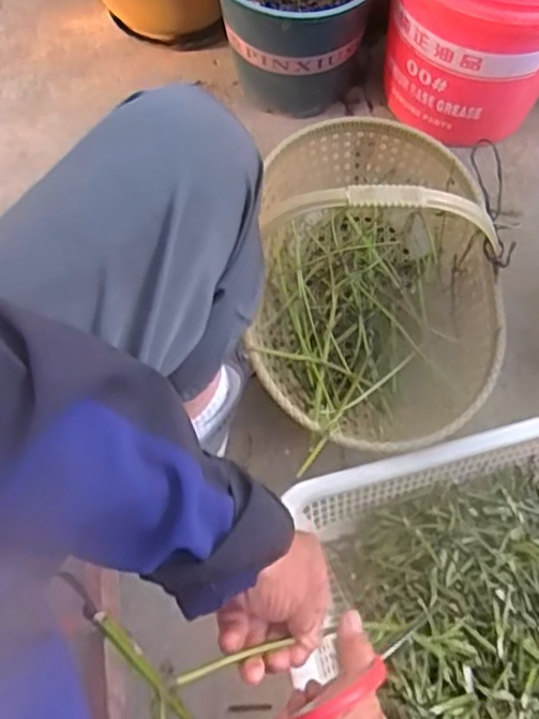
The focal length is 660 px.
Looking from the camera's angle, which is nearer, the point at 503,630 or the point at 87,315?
the point at 87,315

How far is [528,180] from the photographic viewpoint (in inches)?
38.35

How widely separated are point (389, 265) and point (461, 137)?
0.886 ft

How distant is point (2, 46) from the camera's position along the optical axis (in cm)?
106.8

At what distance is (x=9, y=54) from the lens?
3.477ft

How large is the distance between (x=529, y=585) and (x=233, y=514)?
45.0 centimetres

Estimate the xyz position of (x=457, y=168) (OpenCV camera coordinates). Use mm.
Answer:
(232, -237, 769)

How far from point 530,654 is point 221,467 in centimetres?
44.7

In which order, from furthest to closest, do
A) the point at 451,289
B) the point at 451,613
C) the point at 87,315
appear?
the point at 451,289 > the point at 451,613 > the point at 87,315

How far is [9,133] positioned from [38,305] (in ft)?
2.527

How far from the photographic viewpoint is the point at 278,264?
0.899 m

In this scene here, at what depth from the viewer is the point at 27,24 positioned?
107.3 cm

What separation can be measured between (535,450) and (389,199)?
13.76 inches

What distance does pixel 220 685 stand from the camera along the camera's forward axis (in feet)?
2.630

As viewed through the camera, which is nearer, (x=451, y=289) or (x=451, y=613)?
(x=451, y=613)

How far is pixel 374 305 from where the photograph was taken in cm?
85.4

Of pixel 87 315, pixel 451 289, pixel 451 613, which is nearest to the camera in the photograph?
pixel 87 315

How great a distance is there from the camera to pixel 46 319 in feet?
1.320

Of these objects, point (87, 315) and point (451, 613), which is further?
point (451, 613)

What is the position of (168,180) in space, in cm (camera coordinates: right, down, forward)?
(-6.6, -11.9, 41.5)

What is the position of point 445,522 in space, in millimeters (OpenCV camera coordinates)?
(189, 156, 775)

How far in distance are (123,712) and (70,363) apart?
0.490m

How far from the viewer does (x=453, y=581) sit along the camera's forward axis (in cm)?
76.5
